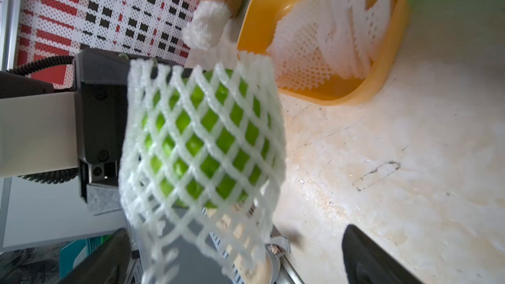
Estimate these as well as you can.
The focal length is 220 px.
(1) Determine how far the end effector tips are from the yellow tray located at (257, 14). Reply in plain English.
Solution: The Euclidean distance from the gripper fingertips to the yellow tray located at (257, 14) is 38.3 centimeters.
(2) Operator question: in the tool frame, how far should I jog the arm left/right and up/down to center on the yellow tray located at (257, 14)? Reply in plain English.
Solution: In gripper coordinates, pointing the fingers straight at the yellow tray located at (257, 14) calls for a shift of 4.4 centimeters right and 7.3 centimeters up.
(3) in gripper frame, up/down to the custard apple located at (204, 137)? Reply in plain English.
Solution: Seen from the wrist camera, the custard apple located at (204, 137) sits off the gripper axis vertically, at 4.8 centimeters up.
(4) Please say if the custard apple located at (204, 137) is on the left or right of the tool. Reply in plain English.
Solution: Aligning the TCP with the custard apple located at (204, 137) requires a shift to the left.
